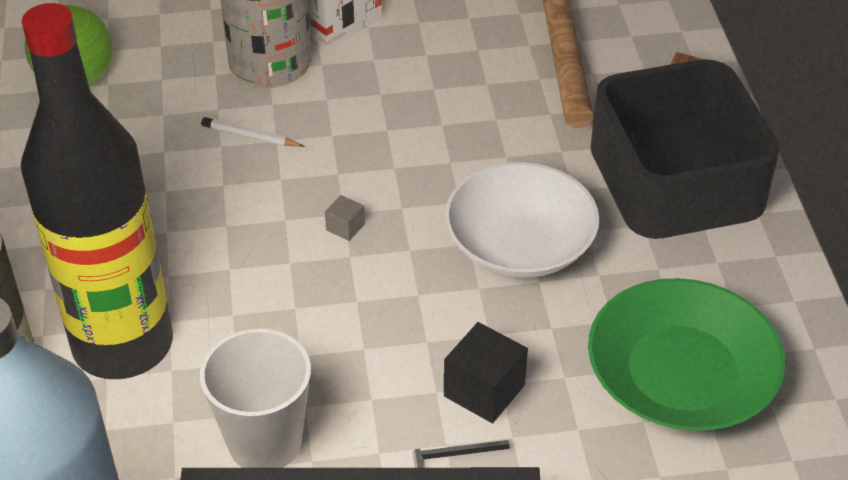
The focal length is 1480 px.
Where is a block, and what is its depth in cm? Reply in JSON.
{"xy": [345, 217], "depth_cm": 116.0}
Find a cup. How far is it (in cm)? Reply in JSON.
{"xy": [257, 386], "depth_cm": 103.6}
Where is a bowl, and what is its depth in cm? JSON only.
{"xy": [521, 219], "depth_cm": 118.4}
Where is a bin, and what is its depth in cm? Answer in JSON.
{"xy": [682, 139], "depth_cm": 125.0}
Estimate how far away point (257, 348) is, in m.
1.01
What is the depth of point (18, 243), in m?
1.17
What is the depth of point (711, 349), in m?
1.09
